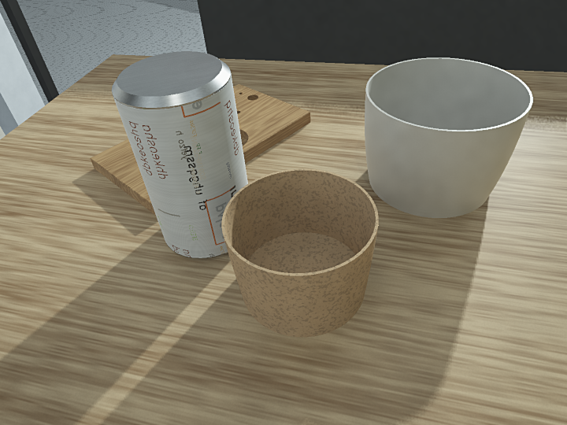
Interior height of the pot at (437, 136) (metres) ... 0.075
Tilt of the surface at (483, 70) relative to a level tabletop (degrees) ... 89
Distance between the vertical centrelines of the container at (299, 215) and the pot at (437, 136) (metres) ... 0.145
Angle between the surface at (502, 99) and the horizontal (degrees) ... 88
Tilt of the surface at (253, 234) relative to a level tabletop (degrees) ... 86
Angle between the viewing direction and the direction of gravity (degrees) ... 48
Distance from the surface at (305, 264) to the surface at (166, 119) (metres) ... 0.124
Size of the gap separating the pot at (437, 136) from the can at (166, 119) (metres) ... 0.091
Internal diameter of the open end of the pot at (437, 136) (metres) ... 0.105
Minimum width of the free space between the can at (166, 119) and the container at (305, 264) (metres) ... 0.011
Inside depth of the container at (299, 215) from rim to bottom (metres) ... 0.052
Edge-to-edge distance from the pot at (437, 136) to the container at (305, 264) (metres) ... 0.048
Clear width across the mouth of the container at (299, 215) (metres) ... 0.083
